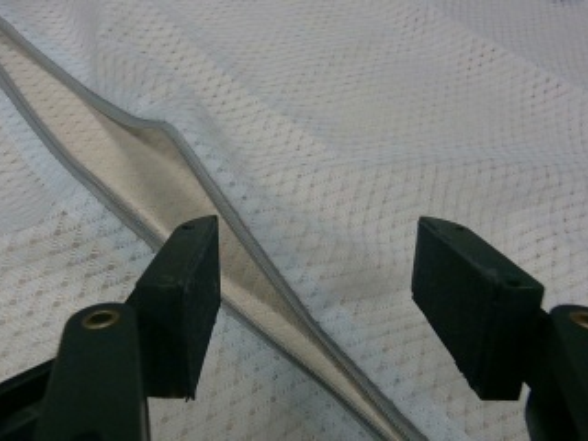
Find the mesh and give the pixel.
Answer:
(445, 138)

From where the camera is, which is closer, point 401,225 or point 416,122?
point 401,225

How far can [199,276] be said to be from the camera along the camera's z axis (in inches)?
3.07

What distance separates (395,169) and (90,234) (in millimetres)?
125

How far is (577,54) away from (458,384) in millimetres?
257

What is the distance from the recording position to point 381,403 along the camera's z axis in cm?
12.9

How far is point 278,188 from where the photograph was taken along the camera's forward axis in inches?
6.56

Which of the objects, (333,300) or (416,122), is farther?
(416,122)

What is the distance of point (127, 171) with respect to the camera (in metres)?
0.174

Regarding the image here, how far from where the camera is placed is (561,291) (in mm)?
159

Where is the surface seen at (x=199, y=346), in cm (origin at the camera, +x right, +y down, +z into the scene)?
(-1.9, 2.5, 7.9)

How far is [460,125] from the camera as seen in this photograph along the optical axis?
218mm

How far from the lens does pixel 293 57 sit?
0.233 meters

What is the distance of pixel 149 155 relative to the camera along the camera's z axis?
180 mm

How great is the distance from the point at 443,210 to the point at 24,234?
160 millimetres

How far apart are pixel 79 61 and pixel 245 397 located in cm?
18.8

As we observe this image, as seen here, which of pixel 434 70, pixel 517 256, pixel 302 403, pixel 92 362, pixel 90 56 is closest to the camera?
pixel 92 362

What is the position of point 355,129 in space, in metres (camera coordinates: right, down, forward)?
(0.031, -0.046, 0.205)
